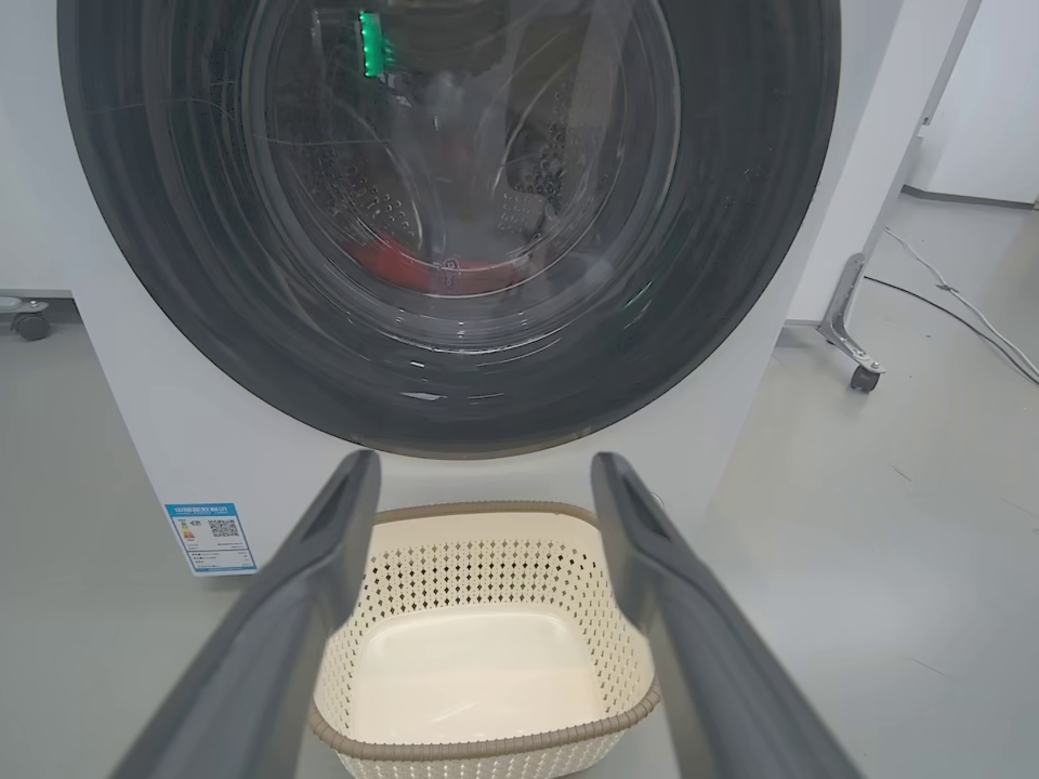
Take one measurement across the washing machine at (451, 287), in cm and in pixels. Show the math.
Physical span ≈ 54.8 cm
Edges: (71, 287), (792, 287)
Span in pixels = 792 − 71 = 721 px
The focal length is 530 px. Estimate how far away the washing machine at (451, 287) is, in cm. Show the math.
Distance = focal length × physical span ÷ span in pixels = 530 × 54.8 ÷ 721 = 40.3 cm
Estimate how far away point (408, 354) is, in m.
0.413
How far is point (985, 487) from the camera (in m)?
0.807
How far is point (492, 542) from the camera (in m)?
0.523
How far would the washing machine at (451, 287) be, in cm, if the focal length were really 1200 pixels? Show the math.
Distance = focal length × physical span ÷ span in pixels = 1200 × 54.8 ÷ 721 = 91.2 cm
